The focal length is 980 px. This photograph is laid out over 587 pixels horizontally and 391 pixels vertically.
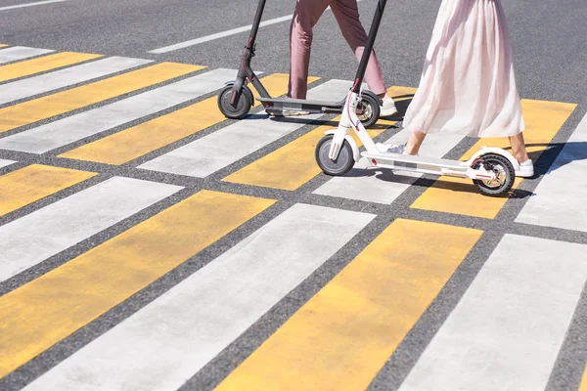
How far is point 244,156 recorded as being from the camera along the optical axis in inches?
261

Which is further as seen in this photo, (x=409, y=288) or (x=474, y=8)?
(x=474, y=8)

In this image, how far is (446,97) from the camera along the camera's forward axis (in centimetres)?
602

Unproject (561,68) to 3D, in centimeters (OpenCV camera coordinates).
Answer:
(272, -129, 998)

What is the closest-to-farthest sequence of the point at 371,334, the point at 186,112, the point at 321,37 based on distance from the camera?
the point at 371,334
the point at 186,112
the point at 321,37

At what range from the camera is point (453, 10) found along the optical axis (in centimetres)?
584

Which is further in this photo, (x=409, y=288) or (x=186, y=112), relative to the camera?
(x=186, y=112)

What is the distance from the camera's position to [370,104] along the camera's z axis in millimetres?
7367

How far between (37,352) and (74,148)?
3.10 m

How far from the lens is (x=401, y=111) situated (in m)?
8.05

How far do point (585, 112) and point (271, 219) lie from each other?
12.4 ft

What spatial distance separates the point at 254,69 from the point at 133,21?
11.0 ft

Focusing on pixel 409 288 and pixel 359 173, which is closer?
pixel 409 288

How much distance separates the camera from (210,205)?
5633 millimetres

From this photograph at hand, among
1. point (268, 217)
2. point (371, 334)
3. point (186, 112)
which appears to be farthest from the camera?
point (186, 112)

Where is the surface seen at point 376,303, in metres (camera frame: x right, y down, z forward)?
(0.37, 0.48, 4.36)

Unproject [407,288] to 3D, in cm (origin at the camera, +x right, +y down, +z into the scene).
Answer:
(52, 43, 451)

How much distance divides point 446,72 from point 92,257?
2.45m

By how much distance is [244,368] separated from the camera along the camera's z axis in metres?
3.78

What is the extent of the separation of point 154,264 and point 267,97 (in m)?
2.87

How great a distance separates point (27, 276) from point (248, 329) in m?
1.21

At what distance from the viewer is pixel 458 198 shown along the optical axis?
5797 mm

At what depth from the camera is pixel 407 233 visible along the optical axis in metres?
5.23
